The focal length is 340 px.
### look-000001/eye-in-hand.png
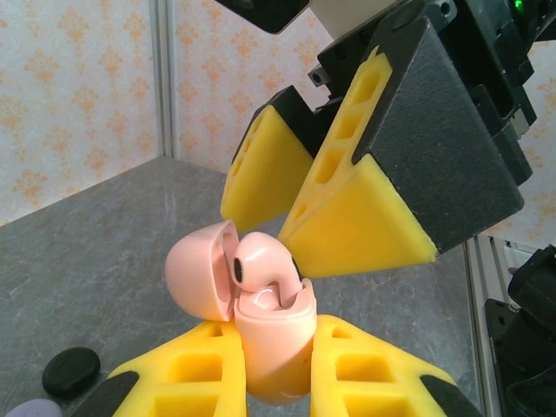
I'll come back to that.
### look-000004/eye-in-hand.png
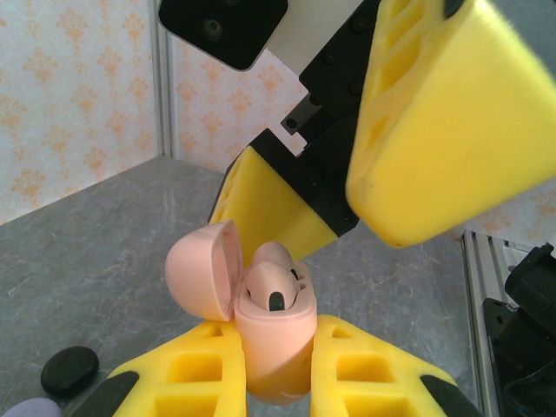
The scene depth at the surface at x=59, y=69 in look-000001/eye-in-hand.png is 58.9 centimeters.
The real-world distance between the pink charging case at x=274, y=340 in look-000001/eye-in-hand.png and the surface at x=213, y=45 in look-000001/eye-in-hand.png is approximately 77.7 centimeters.
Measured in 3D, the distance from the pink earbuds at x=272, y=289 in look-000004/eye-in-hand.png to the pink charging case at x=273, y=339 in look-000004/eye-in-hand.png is 1.1 centimeters.
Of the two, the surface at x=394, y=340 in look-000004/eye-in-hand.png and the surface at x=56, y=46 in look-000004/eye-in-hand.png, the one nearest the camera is the surface at x=394, y=340 in look-000004/eye-in-hand.png.
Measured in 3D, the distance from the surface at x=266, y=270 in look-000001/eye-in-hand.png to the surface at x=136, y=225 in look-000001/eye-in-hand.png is 55.2 centimeters.
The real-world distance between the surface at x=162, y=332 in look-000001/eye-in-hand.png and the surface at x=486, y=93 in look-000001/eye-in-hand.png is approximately 40.1 centimeters.
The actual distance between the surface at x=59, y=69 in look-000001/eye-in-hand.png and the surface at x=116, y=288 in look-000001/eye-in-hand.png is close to 40.9 centimeters.
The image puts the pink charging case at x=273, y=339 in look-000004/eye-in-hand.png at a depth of 7.5 centimeters.
